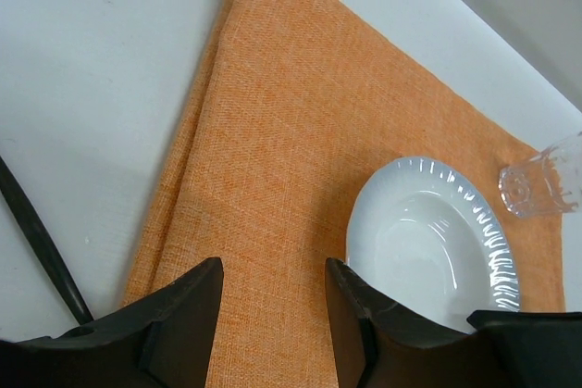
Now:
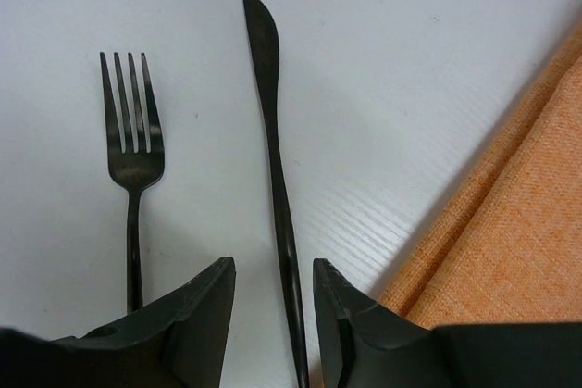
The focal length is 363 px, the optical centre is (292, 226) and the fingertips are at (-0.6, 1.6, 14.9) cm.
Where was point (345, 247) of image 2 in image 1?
[93, 221]
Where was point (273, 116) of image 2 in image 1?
out of view
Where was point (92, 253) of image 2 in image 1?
out of view
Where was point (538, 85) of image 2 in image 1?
[210, 46]
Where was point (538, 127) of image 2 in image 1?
[215, 71]
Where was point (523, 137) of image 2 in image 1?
[208, 81]
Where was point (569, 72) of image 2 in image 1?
[222, 32]
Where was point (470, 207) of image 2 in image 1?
[188, 141]
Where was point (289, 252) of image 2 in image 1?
[37, 228]
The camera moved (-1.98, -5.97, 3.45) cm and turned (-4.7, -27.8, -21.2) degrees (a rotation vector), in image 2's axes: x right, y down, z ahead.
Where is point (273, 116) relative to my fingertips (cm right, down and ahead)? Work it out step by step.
Same point in image 1: out of view, so can't triangulate
Estimated depth ≈ 18.0 cm
Right of the camera = (x − centre x) × depth ÷ focal length = (273 − 292) × 18.0 ÷ 363 = -0.9 cm
Down from the camera = (y − centre y) × depth ÷ focal length = (116 − 226) × 18.0 ÷ 363 = -5.5 cm
From the fingertips = (right, down, depth) − fingertips = (-0.9, -5.5, 18.0) − (-0.6, 1.6, 14.9) = (-0.3, -7.1, 3.1) cm
Between the fingers? no
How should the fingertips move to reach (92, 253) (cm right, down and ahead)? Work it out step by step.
Same point in image 1: out of view, so can't triangulate
Estimated depth ≈ 17.1 cm
Right of the camera = (x − centre x) × depth ÷ focal length = (92 − 292) × 17.1 ÷ 363 = -9.4 cm
Down from the camera = (y − centre y) × depth ÷ focal length = (253 − 226) × 17.1 ÷ 363 = 1.3 cm
From the fingertips = (right, down, depth) − fingertips = (-9.4, 1.3, 17.1) − (-0.6, 1.6, 14.9) = (-8.8, -0.3, 2.2) cm
Between the fingers? no
